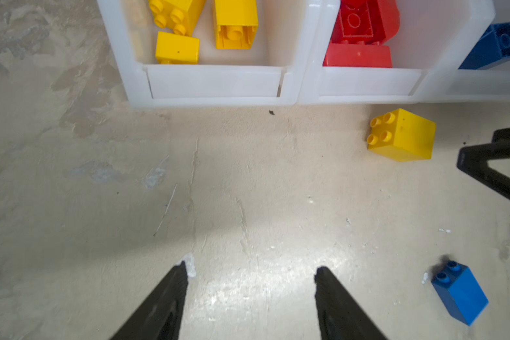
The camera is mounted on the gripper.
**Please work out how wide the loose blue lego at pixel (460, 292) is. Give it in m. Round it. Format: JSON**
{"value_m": 0.04}

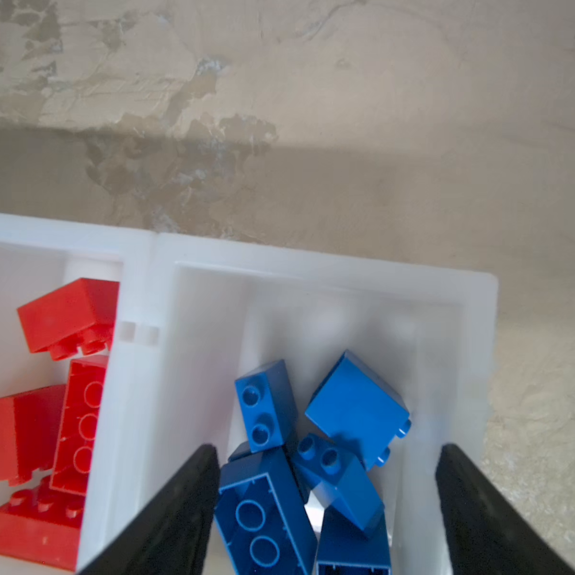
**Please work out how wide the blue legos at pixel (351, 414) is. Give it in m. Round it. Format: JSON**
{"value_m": 0.04}

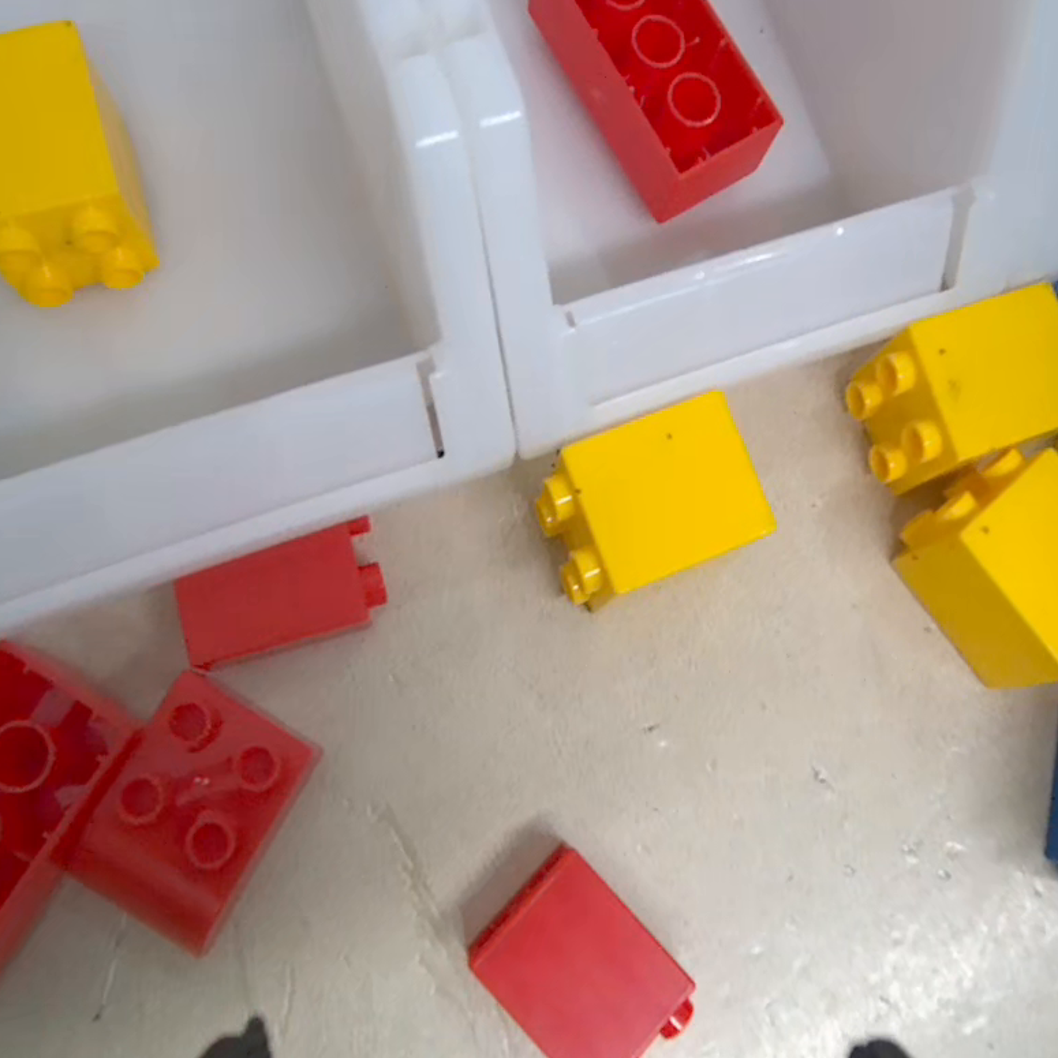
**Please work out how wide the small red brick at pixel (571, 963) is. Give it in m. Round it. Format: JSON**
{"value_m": 0.04}

